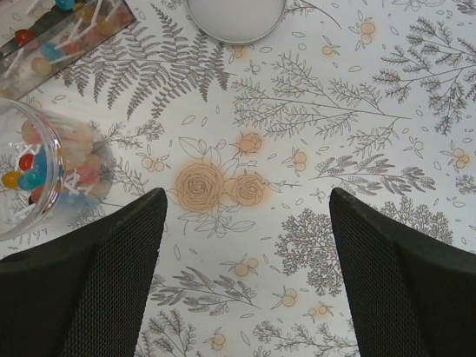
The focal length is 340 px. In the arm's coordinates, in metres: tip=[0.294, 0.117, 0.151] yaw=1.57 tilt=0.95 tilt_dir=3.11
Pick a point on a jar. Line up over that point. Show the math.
Jar: pixel (16, 170)
Where the gripper would land: (242, 187)
Gap right in the picture ≈ -0.183 m
Gap up in the picture ≈ 0.013 m
Picture right, in the arm's axes = (cos(yaw), sin(yaw)) = (cos(1.57), sin(1.57)) = (0.001, 1.000)
Picture up, in the arm's axes = (-sin(yaw), cos(yaw)) = (-1.000, 0.001)
Move = gap right * picture right + gap up * picture up = -0.183 * (0.001, 1.000) + 0.013 * (-1.000, 0.001) = (-0.013, -0.183) m
New position = tip + move = (0.294, 0.117) + (-0.013, -0.183) = (0.281, -0.066) m
Distance to move = sqrt((-0.013)^2 + (-0.183)^2) = 0.183 m
Lined up before the move (within 0.02 m)? 0.183 >= 0.02, so no
